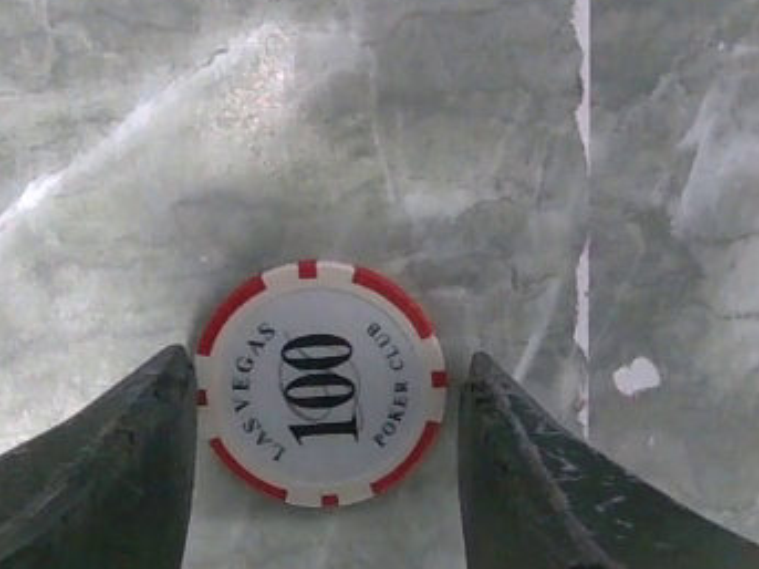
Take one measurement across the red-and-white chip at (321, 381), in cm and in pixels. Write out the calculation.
Real span ≈ 4.0 cm
Endpoints: (321, 262), (321, 505)
Span in pixels = 505 - 262 = 243 px
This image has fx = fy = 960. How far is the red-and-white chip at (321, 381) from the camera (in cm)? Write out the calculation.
Depth = focal length × real span / span in pixels = 960 × 4.0 / 243 = 15.8 cm
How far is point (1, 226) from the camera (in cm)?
14.9
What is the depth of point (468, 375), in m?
0.153
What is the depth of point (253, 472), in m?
0.155
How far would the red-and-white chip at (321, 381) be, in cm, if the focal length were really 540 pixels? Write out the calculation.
Depth = focal length × real span / span in pixels = 540 × 4.0 / 243 = 8.9 cm
